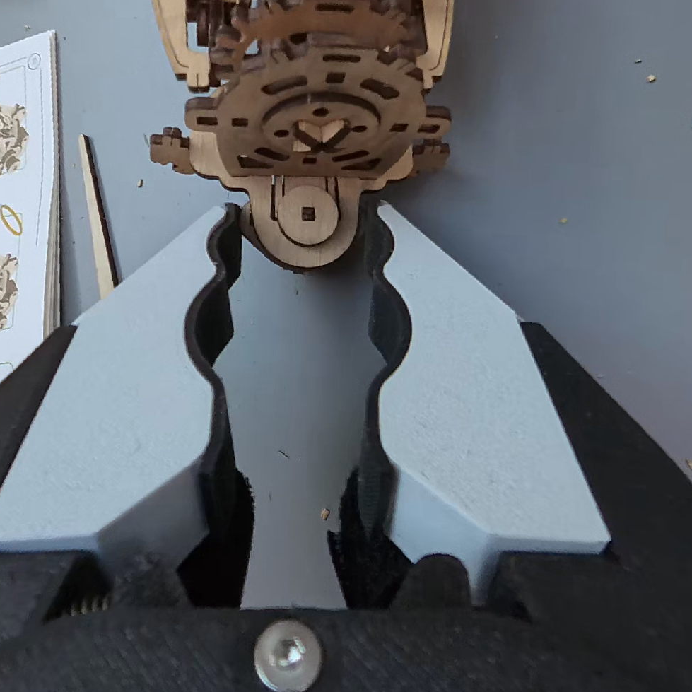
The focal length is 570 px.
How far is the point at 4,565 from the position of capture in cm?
6.3

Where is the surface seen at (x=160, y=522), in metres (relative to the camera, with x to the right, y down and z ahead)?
(-0.022, 0.020, 0.071)

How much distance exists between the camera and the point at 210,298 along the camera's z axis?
10.0 cm

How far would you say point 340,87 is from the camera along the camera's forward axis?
0.338 ft

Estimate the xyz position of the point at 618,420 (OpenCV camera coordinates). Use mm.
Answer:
(36, 9, 82)

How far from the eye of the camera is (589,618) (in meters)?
0.063

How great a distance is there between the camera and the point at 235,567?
0.559 ft

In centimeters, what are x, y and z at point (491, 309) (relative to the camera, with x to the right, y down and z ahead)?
(2.4, -0.7, 9.9)

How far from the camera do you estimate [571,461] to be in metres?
0.077

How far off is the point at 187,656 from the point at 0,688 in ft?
0.051

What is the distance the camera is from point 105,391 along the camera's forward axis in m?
0.081

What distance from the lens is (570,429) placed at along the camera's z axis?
8.0 cm

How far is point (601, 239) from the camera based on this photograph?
5.73 inches
